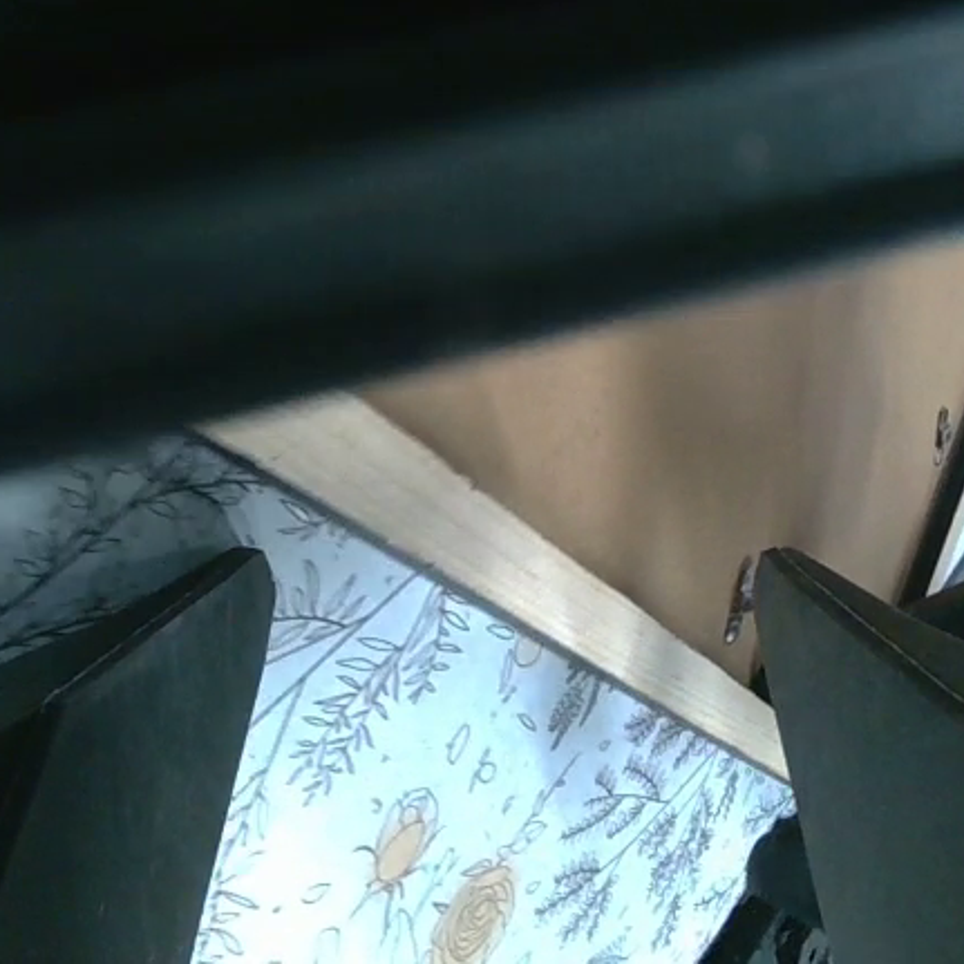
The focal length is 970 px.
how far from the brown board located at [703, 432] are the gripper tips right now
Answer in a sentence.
The gap is 98 millimeters.
